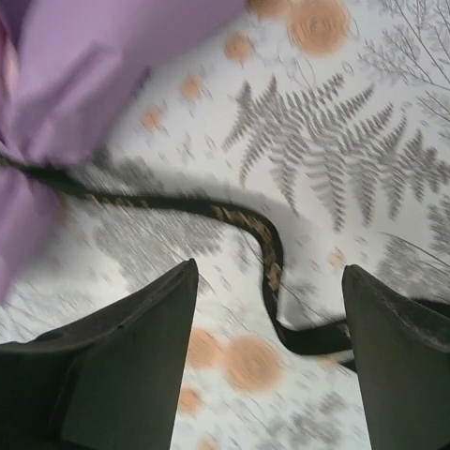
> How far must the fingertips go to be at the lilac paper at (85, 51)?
Approx. 6.1in.
